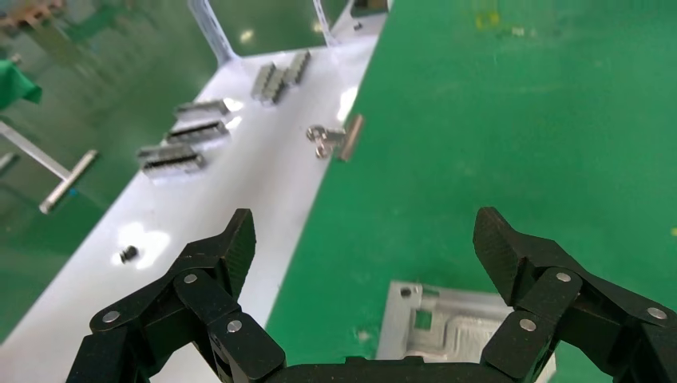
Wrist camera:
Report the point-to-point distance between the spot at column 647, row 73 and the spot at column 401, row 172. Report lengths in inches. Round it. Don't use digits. Eleven inches.
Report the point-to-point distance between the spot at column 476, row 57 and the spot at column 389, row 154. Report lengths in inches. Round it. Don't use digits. Eight inches.
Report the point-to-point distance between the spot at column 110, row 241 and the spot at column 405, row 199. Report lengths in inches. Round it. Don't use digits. Twenty-one inches.
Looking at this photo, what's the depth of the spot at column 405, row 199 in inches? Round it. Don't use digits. Thirteen inches.
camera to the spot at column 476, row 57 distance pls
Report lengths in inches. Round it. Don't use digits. Eighteen inches.
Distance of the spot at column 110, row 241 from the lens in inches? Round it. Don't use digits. Twenty-four inches.
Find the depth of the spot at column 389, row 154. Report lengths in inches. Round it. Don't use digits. Fifteen inches.
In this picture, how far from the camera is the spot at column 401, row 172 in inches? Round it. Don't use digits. Fourteen inches.
